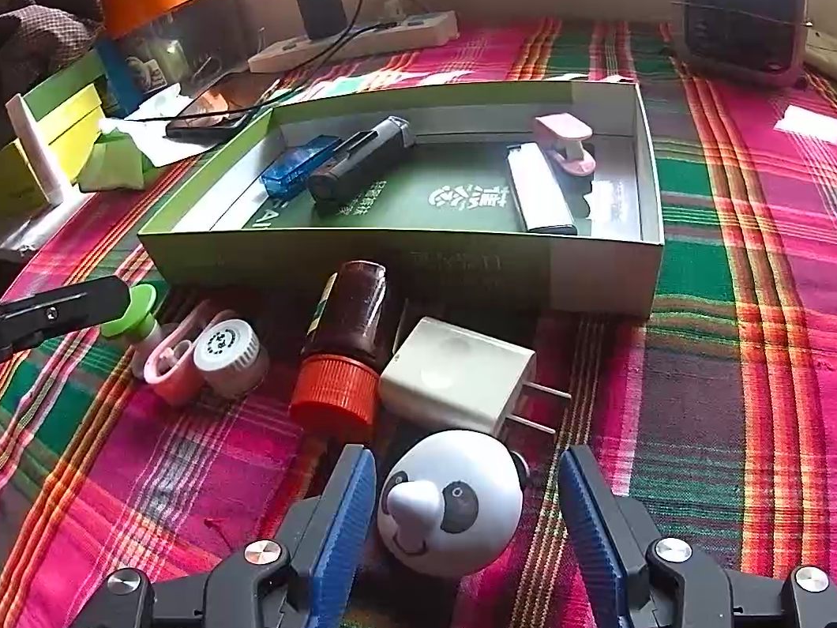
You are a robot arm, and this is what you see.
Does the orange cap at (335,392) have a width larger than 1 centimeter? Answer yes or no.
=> yes
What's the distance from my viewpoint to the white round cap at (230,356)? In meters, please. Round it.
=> about 0.17 meters
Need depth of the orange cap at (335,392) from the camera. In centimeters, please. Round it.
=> about 14 centimeters
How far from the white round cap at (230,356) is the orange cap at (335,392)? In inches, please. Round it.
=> about 2 inches
